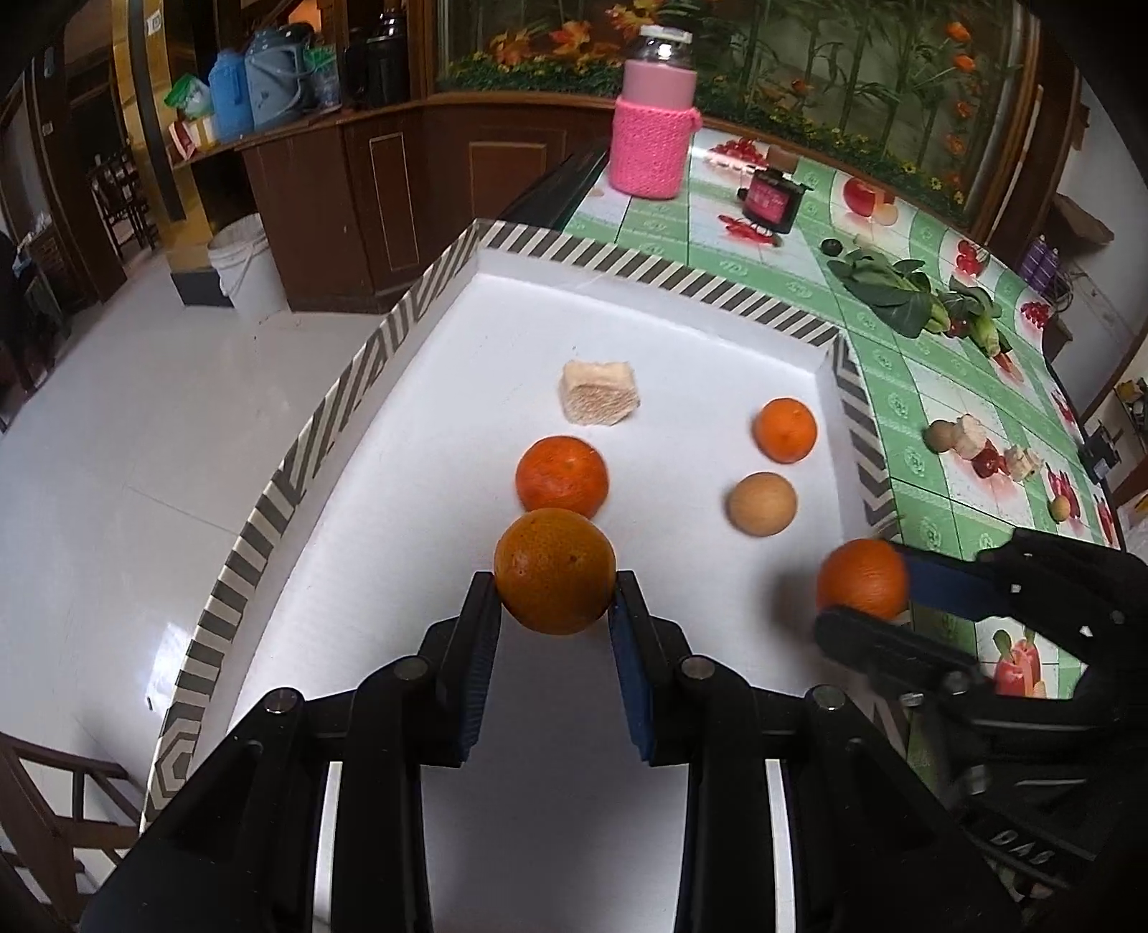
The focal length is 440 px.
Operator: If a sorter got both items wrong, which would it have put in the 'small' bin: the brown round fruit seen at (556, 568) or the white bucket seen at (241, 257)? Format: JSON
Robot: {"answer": "the white bucket"}
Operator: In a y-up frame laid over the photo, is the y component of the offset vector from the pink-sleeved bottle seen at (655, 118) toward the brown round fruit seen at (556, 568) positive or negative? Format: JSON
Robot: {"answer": "negative"}
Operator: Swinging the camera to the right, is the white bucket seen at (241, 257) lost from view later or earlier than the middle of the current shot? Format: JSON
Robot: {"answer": "earlier"}
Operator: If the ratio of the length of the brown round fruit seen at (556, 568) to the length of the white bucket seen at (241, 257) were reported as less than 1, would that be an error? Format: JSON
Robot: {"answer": "no"}
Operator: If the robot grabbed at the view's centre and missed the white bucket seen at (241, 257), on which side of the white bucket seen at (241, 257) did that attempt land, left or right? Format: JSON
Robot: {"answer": "right"}
